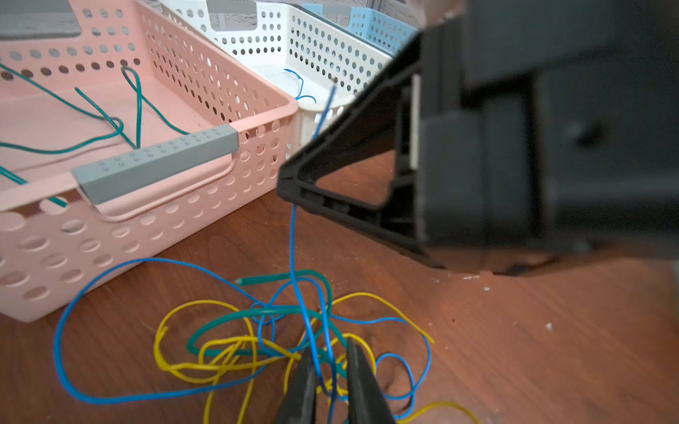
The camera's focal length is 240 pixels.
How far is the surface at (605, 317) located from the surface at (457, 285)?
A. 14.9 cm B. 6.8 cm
A.

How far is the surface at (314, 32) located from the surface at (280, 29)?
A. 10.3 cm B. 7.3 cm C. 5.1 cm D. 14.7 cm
B.

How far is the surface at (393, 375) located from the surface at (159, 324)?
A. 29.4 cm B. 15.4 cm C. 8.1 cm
B.

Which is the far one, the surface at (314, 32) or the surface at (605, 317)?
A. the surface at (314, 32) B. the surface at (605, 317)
A.

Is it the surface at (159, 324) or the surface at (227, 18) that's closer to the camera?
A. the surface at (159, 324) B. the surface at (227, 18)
A.

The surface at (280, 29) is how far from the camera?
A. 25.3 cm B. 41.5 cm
B.

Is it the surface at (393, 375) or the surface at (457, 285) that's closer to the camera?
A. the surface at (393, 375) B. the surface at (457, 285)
A.

